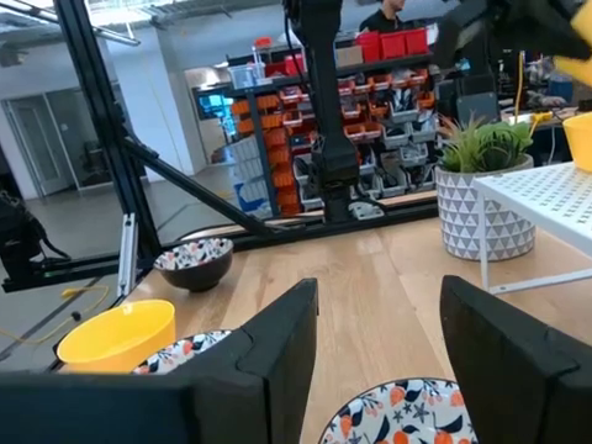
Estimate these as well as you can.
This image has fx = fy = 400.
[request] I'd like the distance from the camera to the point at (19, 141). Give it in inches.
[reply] 190.6 in
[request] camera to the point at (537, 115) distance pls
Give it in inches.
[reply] 82.6 in
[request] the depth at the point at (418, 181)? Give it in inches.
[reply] 91.4 in
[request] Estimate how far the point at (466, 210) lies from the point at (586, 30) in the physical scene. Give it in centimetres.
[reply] 24.8 cm
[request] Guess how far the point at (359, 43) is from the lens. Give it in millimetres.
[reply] 2446 mm
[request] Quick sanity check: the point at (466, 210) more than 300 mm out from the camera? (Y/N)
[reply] Y
